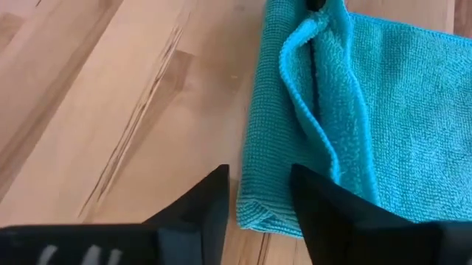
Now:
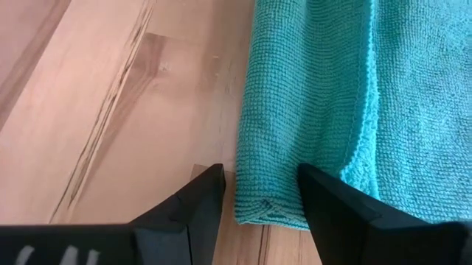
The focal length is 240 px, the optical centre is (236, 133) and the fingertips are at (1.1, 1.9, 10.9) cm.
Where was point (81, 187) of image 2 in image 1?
[110, 182]
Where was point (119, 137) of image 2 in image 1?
[145, 142]
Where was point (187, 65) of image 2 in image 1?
[210, 82]
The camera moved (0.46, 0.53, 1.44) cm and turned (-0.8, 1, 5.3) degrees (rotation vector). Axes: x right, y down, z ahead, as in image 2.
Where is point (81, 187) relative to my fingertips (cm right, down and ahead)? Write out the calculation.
In image 1: (110, 182)
Lens distortion: small
Without the rotation = (110, 182) rotated by (0.8, -1, -5.3) degrees = (110, 191)
Parallax in x = 110 - 81 = 29 px
Pixels from centre = 110 - 236 = -126 px
Depth = (focal length * move right - pixels from centre * move ahead) / parallax = (240 * 0.46 - (-126) * 1.44) / 29 = (110.4 - (-181.44)) / 29 = 291.84 / 29 = 10.1 cm
Right of the camera = (x - centre x) * depth / focal length = (81 - 236) * 10.1 / 240 = -6.5 cm
Down from the camera = (y - centre y) * depth / focal length = (187 - 133) * 10.1 / 240 = 2.3 cm
From the fingertips = (right, down, depth) - fingertips = (-6.5, 2.3, 10.1) - (1.1, 1.9, 10.9) = (-7.6, 0.4, -0.8) cm
Between the fingers? no
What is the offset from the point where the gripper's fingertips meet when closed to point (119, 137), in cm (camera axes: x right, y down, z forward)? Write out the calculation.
In image 1: (145, 142)
Lens distortion: small
Without the rotation = (145, 142) rotated by (0.8, -1, -5.3) degrees = (141, 147)
Parallax in x = 141 - 119 = 22 px
Pixels from centre = 141 - 236 = -95 px
Depth = (focal length * move right - pixels from centre * move ahead) / parallax = (240 * 0.46 - (-95) * 1.44) / 22 = (110.4 - (-136.8)) / 22 = 247.2 / 22 = 11.2 cm
Right of the camera = (x - centre x) * depth / focal length = (119 - 236) * 11.2 / 240 = -5.5 cm
Down from the camera = (y - centre y) * depth / focal length = (137 - 133) * 11.2 / 240 = 0.2 cm
From the fingertips = (right, down, depth) - fingertips = (-5.5, 0.2, 11.2) - (1.1, 1.9, 10.9) = (-6.6, -1.7, 0.3) cm
Between the fingers? no
